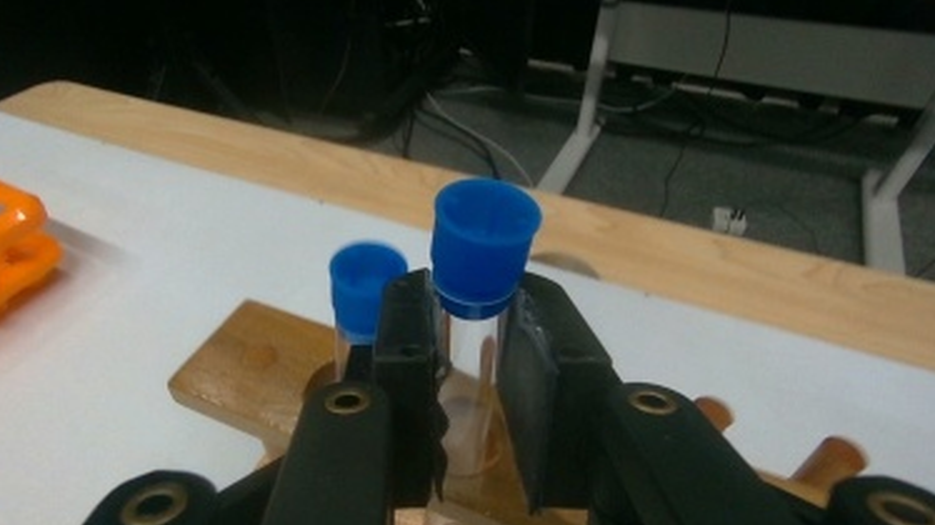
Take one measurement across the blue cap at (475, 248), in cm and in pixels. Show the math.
Physical size ≈ 2.1 cm
Endpoints: (453, 314), (498, 181)
Apparent size = √((498 - 453)² + (314 - 181)²) = 140 px
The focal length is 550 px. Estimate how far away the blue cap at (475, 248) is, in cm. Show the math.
Depth = focal length × physical size / apparent size = 550 × 2.1 / 140 = 8.2 cm
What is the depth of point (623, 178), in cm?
149.5
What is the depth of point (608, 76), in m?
1.92
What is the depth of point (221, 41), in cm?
138.6
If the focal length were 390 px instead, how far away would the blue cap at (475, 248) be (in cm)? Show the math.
Depth = focal length × physical size / apparent size = 390 × 2.1 / 140 = 5.8 cm
